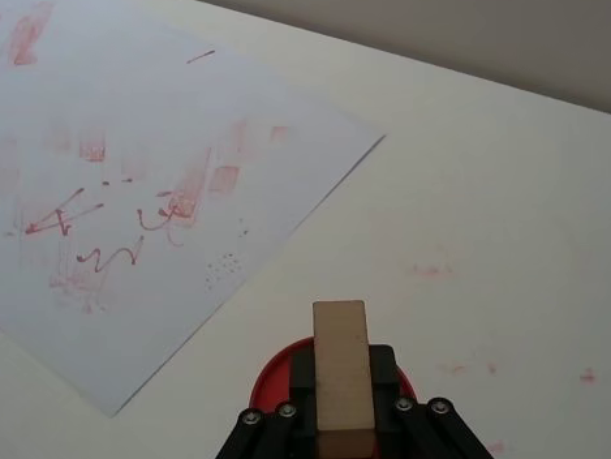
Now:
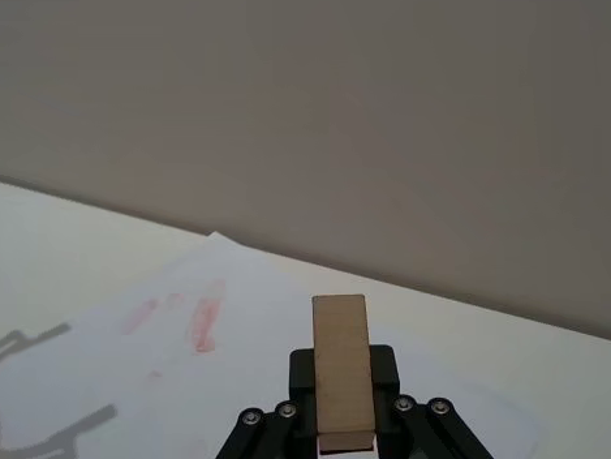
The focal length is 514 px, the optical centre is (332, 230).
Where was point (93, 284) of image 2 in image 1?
out of view
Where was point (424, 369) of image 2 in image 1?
[270, 85]
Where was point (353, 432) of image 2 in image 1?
moved
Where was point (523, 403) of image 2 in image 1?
[367, 115]
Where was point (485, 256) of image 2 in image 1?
out of view
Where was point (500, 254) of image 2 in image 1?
out of view
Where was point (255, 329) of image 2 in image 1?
[86, 45]
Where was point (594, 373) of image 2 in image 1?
[443, 93]
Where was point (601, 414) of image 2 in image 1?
[442, 124]
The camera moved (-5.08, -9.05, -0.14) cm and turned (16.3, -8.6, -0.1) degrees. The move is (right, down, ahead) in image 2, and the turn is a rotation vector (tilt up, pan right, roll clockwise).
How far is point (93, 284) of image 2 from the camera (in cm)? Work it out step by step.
In image 1: out of view, so can't triangulate
Depth by eye ≈ 40.0 cm
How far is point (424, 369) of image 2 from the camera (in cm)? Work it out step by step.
In image 1: (270, 85)
Lens distortion: small
Without the rotation = (270, 85) rotated by (-16.3, 8.6, 0.1) degrees = (349, 236)
Parallax in y = 236 - 369 = -133 px
Pixels from centre = 236 - 230 = 6 px
Depth = (focal length × move down - pixels from centre × move ahead) / parallax = (514 × (-9.05) - 6 × (-0.14)) / (-133) = (-4651.7 - (-0.84)) / (-133) = -4650.86 / (-133) = 35.0 cm
